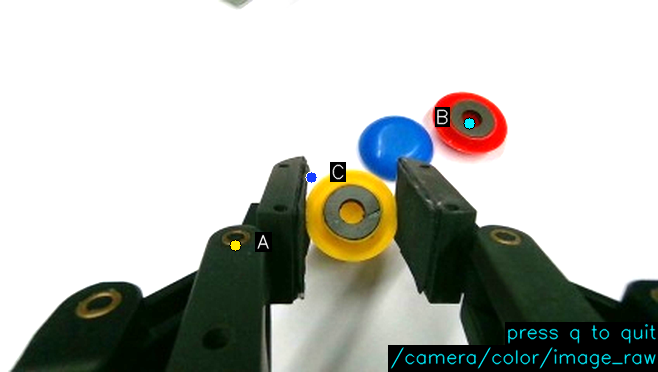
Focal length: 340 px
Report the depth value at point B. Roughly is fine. about 5 inches
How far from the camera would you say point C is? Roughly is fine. about 5 inches
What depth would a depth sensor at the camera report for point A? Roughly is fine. about 3 inches
